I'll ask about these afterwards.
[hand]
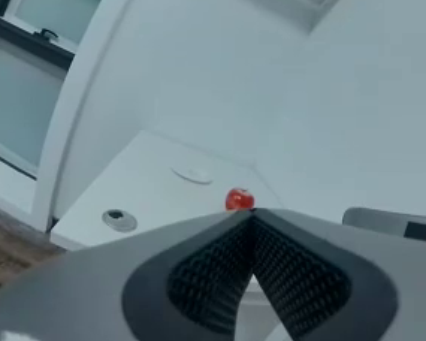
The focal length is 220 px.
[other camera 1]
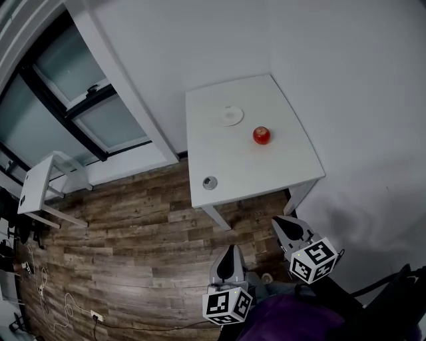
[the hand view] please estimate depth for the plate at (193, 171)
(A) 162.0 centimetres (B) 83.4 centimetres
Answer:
(B)
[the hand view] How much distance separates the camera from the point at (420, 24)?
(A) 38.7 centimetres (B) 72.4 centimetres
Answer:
(A)
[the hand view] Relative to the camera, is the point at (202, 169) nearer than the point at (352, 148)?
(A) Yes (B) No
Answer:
(B)
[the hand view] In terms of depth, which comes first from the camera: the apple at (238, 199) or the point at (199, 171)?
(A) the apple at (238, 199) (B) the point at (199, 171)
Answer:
(A)
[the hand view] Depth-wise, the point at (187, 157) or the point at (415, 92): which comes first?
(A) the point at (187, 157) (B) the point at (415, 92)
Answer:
(B)
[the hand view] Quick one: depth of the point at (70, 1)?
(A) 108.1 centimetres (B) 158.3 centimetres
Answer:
(A)
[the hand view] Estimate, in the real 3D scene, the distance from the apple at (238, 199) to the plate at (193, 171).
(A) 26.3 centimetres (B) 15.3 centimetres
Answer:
(A)
